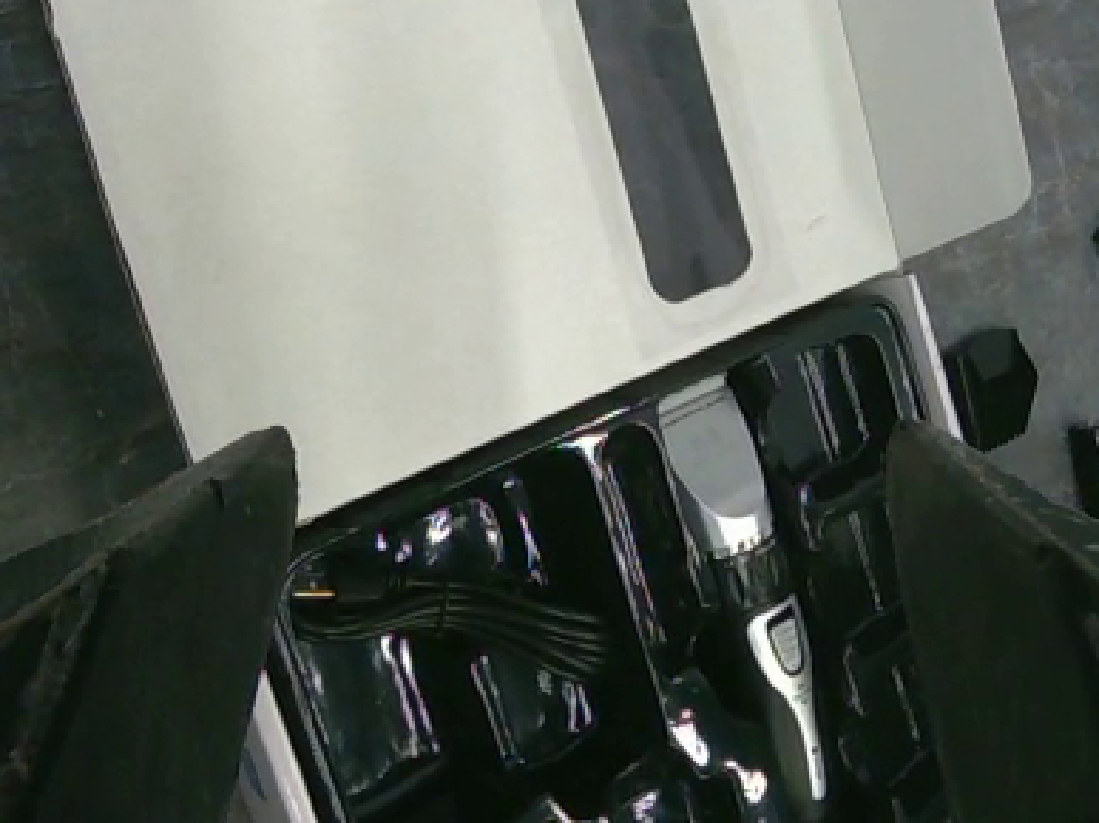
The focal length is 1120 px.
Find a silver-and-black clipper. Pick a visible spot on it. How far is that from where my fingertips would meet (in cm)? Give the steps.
Where the fingertips would meet: pixel (589, 445), depth ≈ 14.9 cm
Silver-and-black clipper: pixel (719, 486), depth ≈ 37.4 cm
Forward = object depth - fingertip depth = 37.4 - 14.9 = 22.5 cm
Right of the fingertips ≈ 4.1 cm
Down from the fingertips ≈ 4.2 cm
Total distance = sqrt(forward^2 + right^2 + down^2) = sqrt(22.5^2 + 4.1^2 + 4.2^2) = 23.3 cm
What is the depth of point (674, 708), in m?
0.351
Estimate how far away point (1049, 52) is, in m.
0.588
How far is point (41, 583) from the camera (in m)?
0.091
